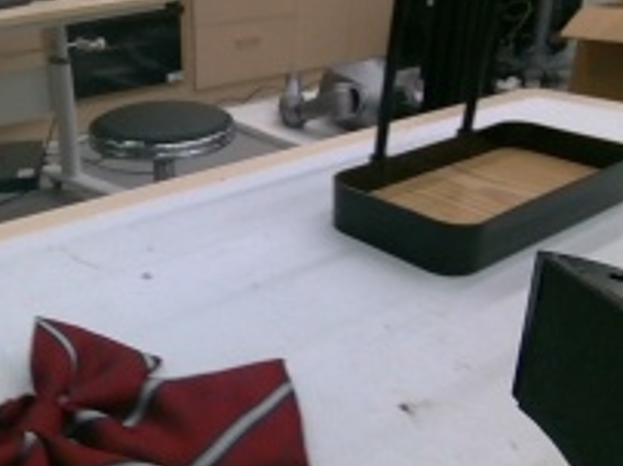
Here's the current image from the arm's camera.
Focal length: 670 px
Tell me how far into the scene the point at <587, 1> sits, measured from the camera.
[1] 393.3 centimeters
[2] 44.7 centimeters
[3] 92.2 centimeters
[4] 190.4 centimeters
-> [1]
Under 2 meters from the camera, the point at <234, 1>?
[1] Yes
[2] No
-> [2]
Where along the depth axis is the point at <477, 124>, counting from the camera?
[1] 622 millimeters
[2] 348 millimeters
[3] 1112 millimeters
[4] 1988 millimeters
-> [1]
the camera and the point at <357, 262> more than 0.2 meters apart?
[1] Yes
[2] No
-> [1]
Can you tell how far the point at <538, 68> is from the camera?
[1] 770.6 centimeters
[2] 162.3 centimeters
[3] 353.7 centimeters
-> [3]
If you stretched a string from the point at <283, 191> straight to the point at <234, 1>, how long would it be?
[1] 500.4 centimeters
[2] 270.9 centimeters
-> [2]
